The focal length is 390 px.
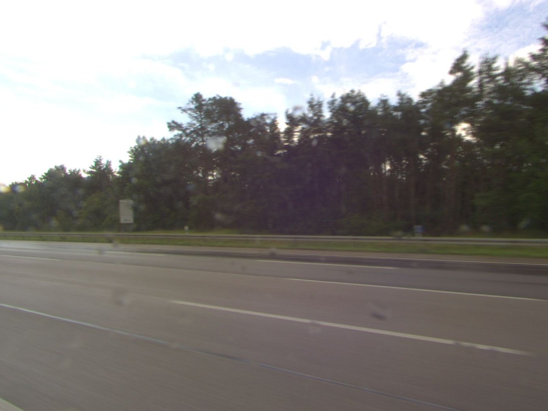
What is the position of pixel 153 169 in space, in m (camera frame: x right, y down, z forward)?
(-15.95, -4.60, 53.94)

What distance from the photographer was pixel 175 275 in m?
11.9

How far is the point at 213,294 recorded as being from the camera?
8.65 m

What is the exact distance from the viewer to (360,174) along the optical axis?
120ft

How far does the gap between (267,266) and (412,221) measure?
80.0 ft

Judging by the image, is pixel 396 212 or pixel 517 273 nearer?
pixel 517 273

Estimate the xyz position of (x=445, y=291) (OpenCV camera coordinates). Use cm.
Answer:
(388, 187, 844)

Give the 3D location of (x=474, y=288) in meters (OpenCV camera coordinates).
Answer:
(4.70, 1.86, 8.72)

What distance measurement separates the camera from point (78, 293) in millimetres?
9045

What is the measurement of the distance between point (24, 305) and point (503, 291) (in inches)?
388

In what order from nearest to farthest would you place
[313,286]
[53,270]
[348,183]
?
[313,286] → [53,270] → [348,183]

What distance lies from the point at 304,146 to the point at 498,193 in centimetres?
1843

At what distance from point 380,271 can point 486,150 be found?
61.5 feet

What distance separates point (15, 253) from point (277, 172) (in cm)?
2189

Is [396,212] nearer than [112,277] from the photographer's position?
No

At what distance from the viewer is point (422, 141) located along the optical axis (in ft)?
136

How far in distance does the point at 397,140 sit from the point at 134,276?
2738 cm

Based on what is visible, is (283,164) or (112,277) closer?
(112,277)

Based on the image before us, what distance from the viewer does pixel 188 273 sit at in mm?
12255

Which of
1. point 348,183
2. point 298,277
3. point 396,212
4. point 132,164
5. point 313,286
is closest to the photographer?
point 313,286

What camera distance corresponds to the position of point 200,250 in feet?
77.7

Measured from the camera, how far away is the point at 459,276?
10.8m

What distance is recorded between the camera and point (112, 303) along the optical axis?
309 inches
